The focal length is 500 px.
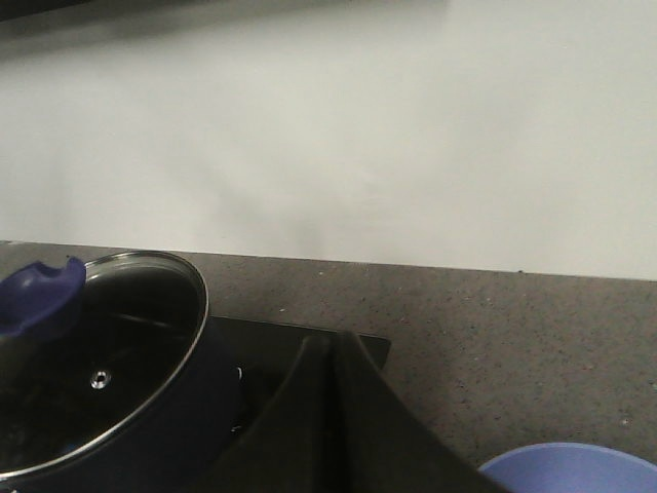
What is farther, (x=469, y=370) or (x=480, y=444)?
(x=469, y=370)

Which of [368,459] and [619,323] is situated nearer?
[368,459]

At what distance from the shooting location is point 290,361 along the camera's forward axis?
456 mm

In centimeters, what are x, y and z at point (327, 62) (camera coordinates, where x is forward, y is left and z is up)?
(42.4, 0.4, 14.6)

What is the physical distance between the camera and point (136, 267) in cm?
37.1

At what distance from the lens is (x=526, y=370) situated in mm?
401

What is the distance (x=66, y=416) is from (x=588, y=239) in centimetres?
43.4

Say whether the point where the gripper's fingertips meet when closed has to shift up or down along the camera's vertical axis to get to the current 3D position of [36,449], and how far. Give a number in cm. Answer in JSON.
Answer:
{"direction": "down", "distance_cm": 7.7}

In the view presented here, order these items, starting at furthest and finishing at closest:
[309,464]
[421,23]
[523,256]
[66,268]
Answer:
[523,256] > [421,23] > [66,268] > [309,464]

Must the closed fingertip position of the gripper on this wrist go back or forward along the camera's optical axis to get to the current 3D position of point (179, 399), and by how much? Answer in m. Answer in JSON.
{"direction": "forward", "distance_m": 0.164}

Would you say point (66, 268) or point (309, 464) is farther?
point (66, 268)

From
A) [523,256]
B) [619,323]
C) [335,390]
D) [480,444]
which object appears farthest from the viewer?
[523,256]

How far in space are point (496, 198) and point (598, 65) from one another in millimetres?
136

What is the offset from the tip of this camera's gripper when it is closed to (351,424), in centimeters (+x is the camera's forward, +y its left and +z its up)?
(-4.1, -0.2, 0.3)

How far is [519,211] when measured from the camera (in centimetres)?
46.5

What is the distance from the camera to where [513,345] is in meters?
0.42

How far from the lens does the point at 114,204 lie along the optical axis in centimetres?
60.5

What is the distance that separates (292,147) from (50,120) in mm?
272

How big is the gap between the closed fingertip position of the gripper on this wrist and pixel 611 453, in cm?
22.7

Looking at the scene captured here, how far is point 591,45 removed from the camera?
1.198 feet

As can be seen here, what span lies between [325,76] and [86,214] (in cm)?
37.5

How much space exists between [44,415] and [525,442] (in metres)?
0.30

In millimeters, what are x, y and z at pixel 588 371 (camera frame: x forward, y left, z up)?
(387, -195, -103)

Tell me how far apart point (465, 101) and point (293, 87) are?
0.490 ft

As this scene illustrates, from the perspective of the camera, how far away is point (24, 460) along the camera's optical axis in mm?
253

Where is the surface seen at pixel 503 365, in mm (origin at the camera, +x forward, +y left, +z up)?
(409, -138, -105)

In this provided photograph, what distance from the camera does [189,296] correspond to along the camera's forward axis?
0.34 m
